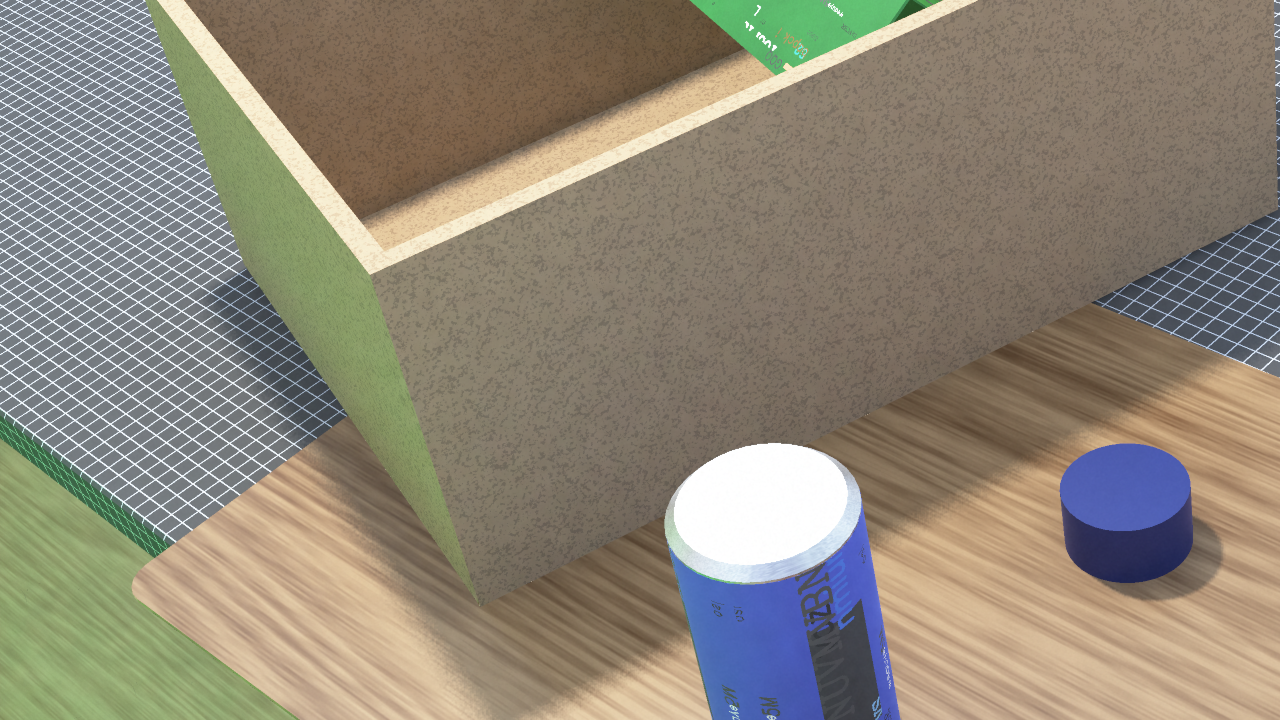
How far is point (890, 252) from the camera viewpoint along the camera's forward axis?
91.7 cm

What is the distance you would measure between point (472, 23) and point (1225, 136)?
37.0 centimetres

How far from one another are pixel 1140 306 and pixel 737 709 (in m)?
0.31

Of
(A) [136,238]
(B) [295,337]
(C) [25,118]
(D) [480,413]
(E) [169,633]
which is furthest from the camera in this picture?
(E) [169,633]

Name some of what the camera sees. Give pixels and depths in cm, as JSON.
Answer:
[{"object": "can", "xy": [780, 588], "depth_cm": 72.6}]

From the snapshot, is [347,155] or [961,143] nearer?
[961,143]

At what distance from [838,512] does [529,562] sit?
0.21 m

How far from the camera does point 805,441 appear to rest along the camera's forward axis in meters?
0.95

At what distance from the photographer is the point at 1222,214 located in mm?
996

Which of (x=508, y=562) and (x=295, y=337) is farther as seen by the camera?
(x=295, y=337)

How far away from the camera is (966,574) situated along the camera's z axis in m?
0.87

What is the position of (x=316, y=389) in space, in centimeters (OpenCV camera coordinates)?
(-15.0, 1.4, 104.8)

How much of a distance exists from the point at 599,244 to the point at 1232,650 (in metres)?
0.28

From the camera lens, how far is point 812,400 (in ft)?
3.08

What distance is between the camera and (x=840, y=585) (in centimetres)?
73.7

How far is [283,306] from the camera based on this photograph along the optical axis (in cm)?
106.6

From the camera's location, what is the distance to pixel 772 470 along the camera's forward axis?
0.76 metres

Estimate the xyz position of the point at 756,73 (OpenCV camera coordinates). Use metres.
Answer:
(0.061, -0.149, 1.177)
